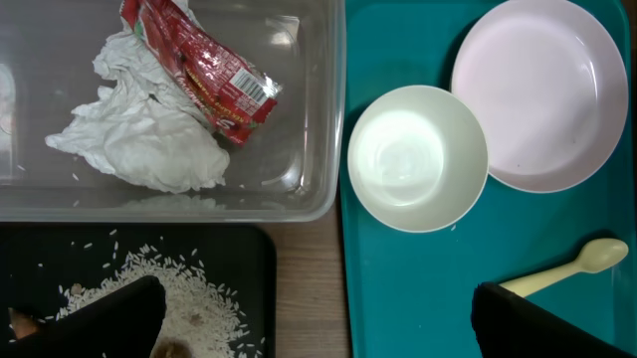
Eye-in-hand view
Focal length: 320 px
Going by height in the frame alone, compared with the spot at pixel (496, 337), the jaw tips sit higher.
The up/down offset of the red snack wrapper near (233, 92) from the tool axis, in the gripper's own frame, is 2 centimeters up.
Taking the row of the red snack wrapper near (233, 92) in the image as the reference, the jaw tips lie below it.
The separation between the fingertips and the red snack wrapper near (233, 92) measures 21 centimeters.
